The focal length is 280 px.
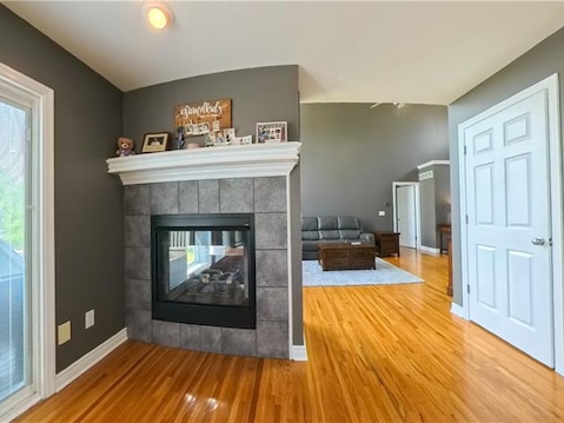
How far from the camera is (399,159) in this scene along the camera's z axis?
8417 millimetres

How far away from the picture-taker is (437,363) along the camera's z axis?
2103 mm

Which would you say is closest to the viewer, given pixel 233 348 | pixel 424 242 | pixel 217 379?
pixel 217 379

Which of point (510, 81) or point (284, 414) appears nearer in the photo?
point (284, 414)

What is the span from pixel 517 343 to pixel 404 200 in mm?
6877

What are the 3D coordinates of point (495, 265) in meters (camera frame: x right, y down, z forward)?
(1.84, 0.47, 2.59)

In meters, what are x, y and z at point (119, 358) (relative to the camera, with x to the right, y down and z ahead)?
(-1.25, 1.13, 2.05)

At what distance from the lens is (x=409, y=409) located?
161 centimetres

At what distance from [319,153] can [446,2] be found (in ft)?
21.6

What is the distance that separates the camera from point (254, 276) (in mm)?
2145

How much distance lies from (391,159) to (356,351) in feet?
23.4

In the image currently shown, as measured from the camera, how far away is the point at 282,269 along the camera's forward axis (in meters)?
2.12

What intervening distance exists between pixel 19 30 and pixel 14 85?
0.34 m

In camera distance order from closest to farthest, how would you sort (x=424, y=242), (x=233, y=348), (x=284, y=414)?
(x=284, y=414), (x=233, y=348), (x=424, y=242)

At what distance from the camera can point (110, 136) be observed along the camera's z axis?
2.23 meters

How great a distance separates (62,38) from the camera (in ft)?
5.50

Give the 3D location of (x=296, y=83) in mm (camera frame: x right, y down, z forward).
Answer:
(98, -1001, 2196)

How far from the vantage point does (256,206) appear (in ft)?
7.04

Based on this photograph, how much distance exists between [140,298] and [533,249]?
3.09m

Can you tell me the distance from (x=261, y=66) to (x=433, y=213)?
6923mm

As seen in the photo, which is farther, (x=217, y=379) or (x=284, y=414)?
(x=217, y=379)

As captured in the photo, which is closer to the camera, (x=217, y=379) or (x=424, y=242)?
(x=217, y=379)

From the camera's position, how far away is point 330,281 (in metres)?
4.61
